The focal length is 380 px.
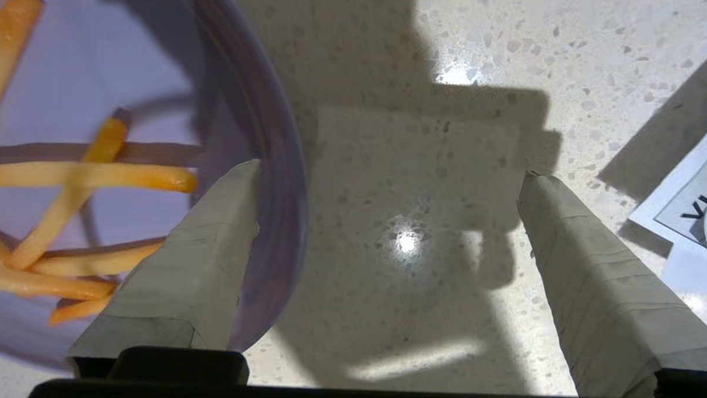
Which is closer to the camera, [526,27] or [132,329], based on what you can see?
[132,329]

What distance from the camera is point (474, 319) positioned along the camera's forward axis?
175mm

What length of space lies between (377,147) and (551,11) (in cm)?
7.4

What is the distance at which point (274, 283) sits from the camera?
6.42 inches

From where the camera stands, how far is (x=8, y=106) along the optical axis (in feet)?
0.472

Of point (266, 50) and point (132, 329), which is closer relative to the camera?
point (132, 329)

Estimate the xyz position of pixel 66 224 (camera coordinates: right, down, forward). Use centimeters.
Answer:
(-12.1, 1.1, 15.8)

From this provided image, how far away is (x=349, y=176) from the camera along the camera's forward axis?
0.150 metres

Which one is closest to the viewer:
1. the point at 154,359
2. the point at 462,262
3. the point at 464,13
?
the point at 154,359

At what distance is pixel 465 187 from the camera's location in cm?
14.9

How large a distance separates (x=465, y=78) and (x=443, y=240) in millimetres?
66

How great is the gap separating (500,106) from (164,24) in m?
0.121

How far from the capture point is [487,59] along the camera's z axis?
0.129m

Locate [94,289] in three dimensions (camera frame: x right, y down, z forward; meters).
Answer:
(-0.112, 0.039, 0.162)

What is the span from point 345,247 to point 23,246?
0.137 meters

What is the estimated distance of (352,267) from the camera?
16.8 centimetres

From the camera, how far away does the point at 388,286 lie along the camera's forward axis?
6.74 inches
